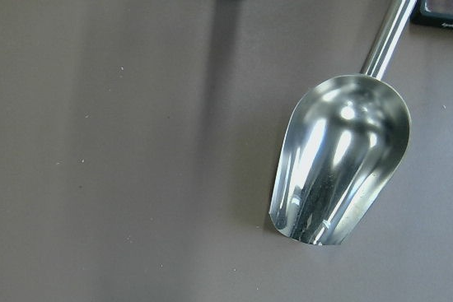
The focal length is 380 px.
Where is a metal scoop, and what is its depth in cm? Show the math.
Position in the image: (347, 133)
Opposite edges: (299, 101), (408, 137)
Apparent size = √((408 - 299)² + (137 - 101)²) = 115 px
True size ≈ 9.1 cm
Distance from the camera = focal length · true size / apparent size = 380 · 9.1 / 115 = 30.1 cm
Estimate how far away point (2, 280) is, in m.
0.357
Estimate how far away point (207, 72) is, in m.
0.355
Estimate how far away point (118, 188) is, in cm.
35.5
